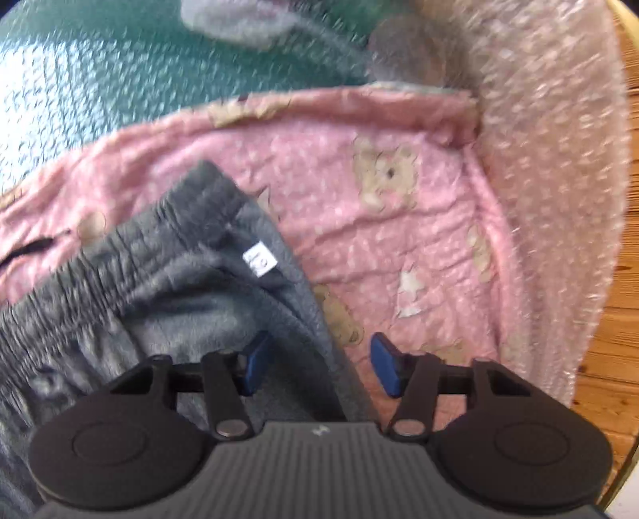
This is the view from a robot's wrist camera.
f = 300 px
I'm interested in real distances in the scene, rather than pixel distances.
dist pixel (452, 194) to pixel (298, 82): 15 cm.
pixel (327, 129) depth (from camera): 19 cm.
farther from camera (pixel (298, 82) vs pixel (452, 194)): Pixel (452, 194).
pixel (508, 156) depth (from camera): 11 cm.
